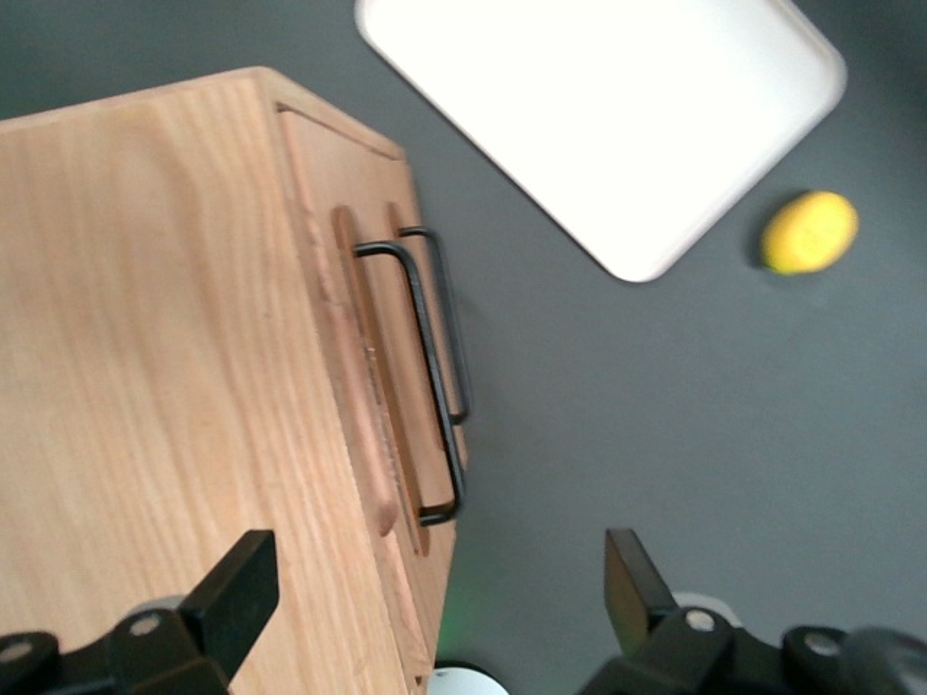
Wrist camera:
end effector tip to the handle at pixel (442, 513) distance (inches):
7.3
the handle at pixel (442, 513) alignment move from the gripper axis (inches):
left by 0.3 and down by 2.7
